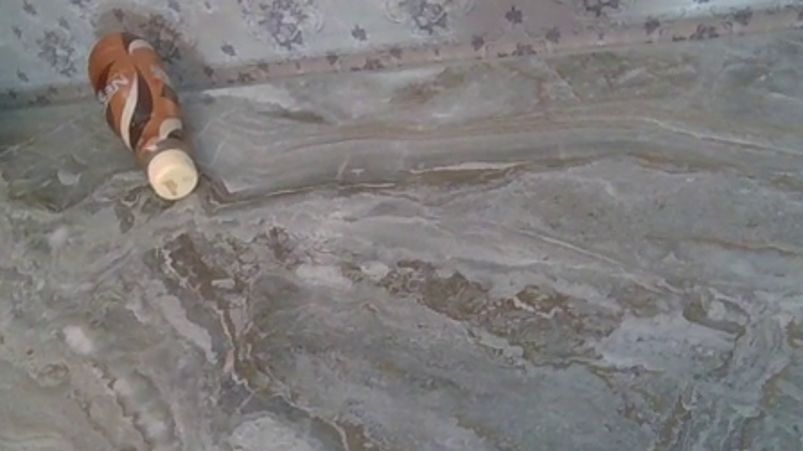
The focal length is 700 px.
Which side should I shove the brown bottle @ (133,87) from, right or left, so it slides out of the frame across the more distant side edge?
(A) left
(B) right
(A) left
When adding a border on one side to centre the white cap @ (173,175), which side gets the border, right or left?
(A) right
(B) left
(B) left
